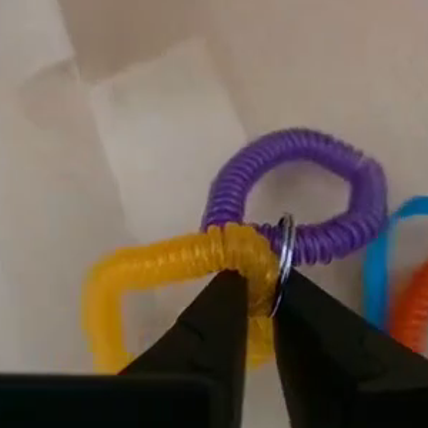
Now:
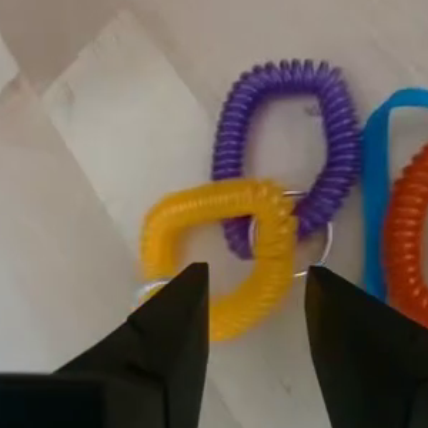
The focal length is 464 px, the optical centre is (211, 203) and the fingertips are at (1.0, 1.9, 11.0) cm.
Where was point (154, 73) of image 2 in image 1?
[209, 101]
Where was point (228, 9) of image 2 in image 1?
[295, 69]
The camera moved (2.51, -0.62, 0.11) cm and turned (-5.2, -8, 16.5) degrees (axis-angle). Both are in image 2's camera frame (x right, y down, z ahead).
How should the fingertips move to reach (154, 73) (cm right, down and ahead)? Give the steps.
Match in image 1: (209, 101)
Lens distortion: small
With the camera's turn undone = (209, 101) rotated by (5.2, 8, -16.5) degrees = (238, 51)
Parallax in x = 238 - 154 = 84 px
Pixels from centre = 238 - 211 = 27 px
Depth = (focal length × move right - pixels from centre × move ahead) / parallax = (464 × 2.51 - 27 × 0.11) / 84 = (1164.64 - 2.97) / 84 = 1161.67 / 84 = 13.8 cm
Right of the camera = (x - centre x) × depth / focal length = (154 - 211) × 13.8 / 464 = -1.7 cm
Down from the camera = (y - centre y) × depth / focal length = (73 - 203) × 13.8 / 464 = -3.9 cm
Offset = (right, down, depth) - fingertips = (-1.7, -3.9, 13.8) - (1.0, 1.9, 11.0) = (-2.7, -5.8, 2.8) cm
Between the fingers? no
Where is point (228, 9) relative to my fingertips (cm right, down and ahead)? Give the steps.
Match in image 1: (295, 69)
Lens distortion: small
With the camera's turn undone = (295, 69) rotated by (5.2, 8, -16.5) degrees = (316, -12)
Parallax in x = 316 - 228 = 88 px
Pixels from centre = 316 - 211 = 105 px
Depth = (focal length × move right - pixels from centre × move ahead) / parallax = (464 × 2.51 - 105 × 0.11) / 88 = (1164.64 - 11.55) / 88 = 1153.09 / 88 = 13.1 cm
Right of the camera = (x - centre x) × depth / focal length = (228 - 211) × 13.1 / 464 = 0.5 cm
Down from the camera = (y - centre y) × depth / focal length = (9 - 203) × 13.1 / 464 = -5.5 cm
Offset = (right, down, depth) - fingertips = (0.5, -5.5, 13.1) - (1.0, 1.9, 11.0) = (-0.5, -7.4, 2.1) cm
Between the fingers? no
